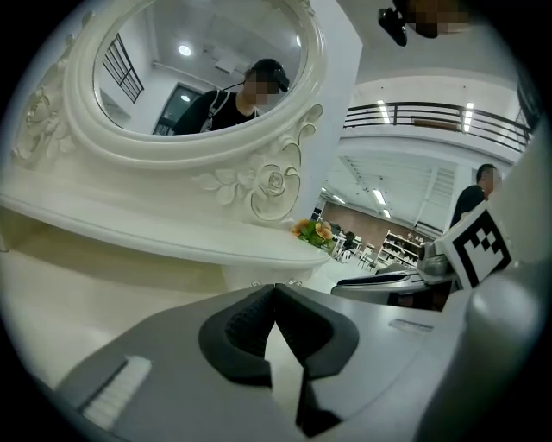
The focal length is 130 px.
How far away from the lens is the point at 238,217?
0.243 metres

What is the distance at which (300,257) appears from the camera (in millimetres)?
182

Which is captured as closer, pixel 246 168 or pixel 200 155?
pixel 200 155

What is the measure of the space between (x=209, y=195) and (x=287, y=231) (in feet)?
0.657

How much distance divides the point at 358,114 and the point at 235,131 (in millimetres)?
3529

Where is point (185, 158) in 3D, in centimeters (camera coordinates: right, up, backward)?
(-13.1, 8.9, -15.3)

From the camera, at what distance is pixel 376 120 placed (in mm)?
1870

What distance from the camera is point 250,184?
233 millimetres

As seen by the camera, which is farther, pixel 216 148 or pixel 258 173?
pixel 258 173

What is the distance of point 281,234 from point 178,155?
0.762 ft

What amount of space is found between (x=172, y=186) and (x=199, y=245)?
12.7 centimetres

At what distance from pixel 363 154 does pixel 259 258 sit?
2942 mm

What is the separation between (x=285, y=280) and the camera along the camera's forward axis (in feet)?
0.639

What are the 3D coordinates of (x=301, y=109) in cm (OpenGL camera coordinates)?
(5.1, 23.2, -22.0)

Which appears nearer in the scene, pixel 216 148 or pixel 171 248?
pixel 171 248

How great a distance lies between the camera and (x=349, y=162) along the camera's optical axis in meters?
2.899

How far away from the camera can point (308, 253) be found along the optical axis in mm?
214

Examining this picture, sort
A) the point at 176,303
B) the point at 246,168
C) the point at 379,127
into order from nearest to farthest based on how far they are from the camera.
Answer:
1. the point at 176,303
2. the point at 246,168
3. the point at 379,127

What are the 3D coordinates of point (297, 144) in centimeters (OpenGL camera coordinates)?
(4.2, 15.8, -24.7)

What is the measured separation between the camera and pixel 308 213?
0.410 metres

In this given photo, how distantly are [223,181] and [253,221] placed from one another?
0.096m

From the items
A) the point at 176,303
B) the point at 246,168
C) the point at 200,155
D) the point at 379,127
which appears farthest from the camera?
the point at 379,127

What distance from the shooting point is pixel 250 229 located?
0.234 metres
